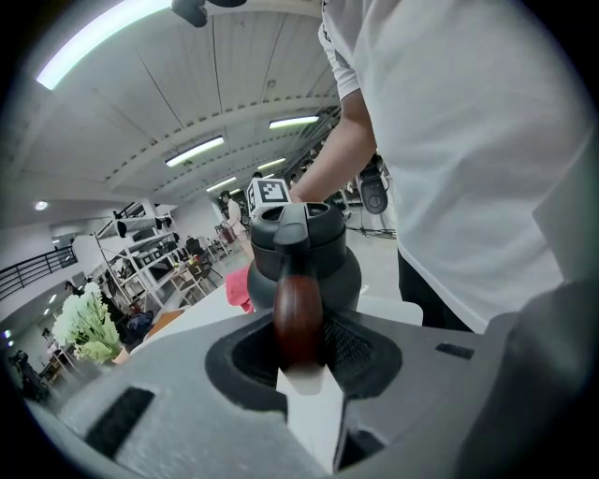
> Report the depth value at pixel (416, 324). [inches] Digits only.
6
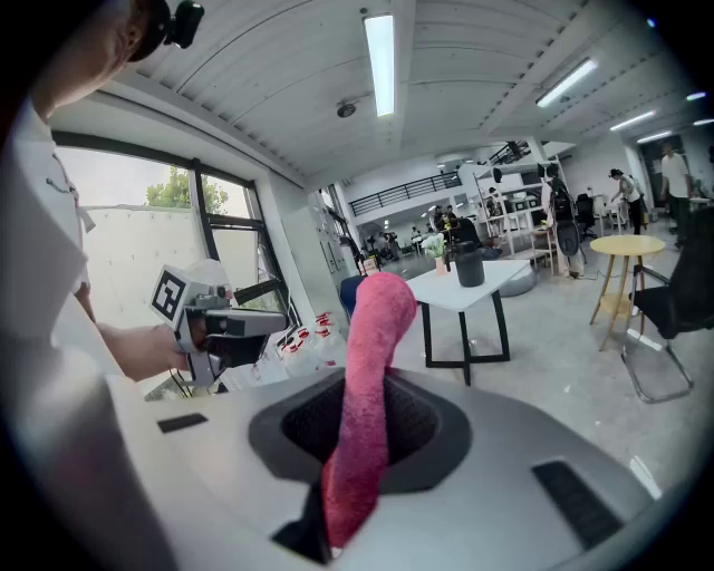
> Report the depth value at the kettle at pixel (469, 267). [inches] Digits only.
29
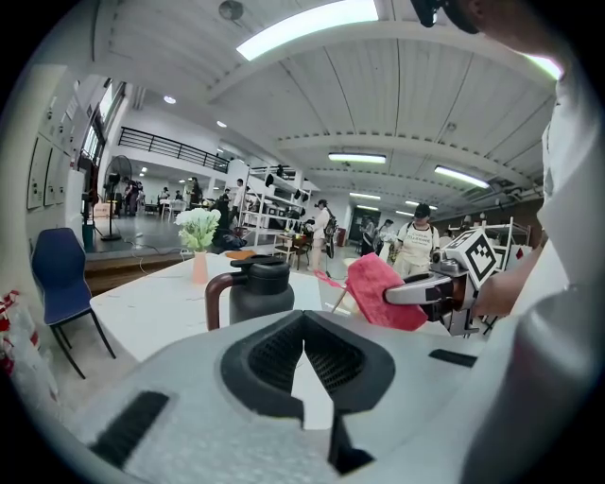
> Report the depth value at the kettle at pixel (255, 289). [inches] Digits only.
9
